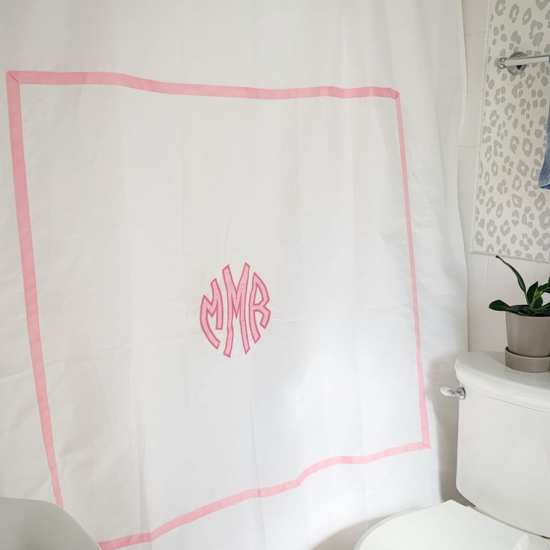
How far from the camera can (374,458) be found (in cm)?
159

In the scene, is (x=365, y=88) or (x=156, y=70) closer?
(x=156, y=70)

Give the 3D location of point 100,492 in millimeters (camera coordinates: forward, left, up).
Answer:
(1181, 349, -434)

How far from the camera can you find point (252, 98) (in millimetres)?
1304

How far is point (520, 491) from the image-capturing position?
137cm

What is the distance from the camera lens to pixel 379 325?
1.56 meters

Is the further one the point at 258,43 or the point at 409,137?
the point at 409,137

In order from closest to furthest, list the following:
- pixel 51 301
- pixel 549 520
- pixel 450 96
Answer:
pixel 51 301
pixel 549 520
pixel 450 96

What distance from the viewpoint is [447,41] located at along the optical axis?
1592mm

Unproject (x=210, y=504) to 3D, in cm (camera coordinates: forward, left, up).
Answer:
(134, 15, -52)

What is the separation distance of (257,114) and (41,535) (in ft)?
3.03

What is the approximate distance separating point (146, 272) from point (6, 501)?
51 centimetres

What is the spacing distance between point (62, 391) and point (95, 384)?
0.20 ft

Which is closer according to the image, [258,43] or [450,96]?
[258,43]

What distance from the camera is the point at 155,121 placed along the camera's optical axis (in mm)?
1187

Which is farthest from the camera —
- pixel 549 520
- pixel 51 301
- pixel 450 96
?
pixel 450 96

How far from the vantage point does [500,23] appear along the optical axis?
1.54m

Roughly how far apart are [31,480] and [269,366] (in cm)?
56

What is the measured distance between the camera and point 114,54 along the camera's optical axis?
1.12 meters

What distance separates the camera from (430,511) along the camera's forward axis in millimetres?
1494

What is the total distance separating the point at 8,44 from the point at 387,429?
1264 mm

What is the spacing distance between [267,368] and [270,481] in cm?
28

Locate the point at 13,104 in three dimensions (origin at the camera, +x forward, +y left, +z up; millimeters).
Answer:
(1045, 464, 302)
